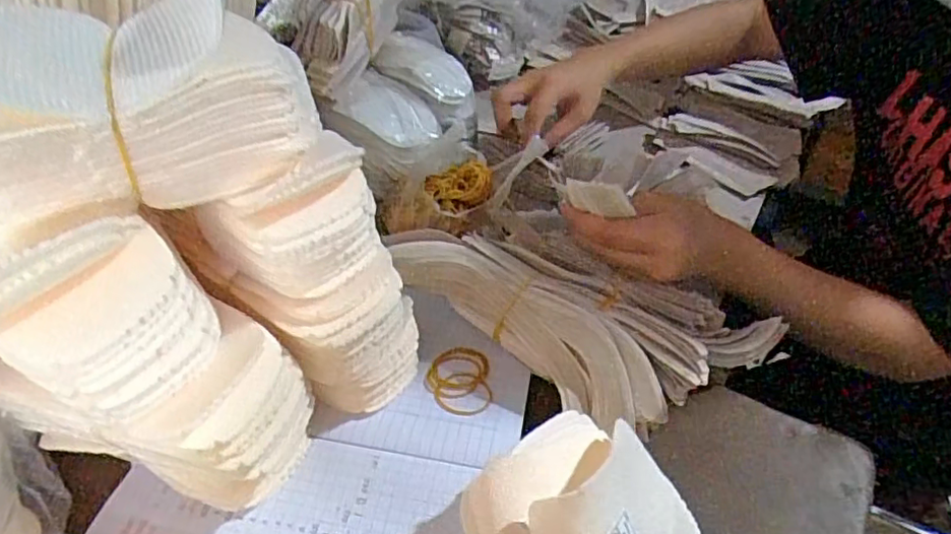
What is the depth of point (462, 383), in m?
0.473
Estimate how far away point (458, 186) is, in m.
0.575
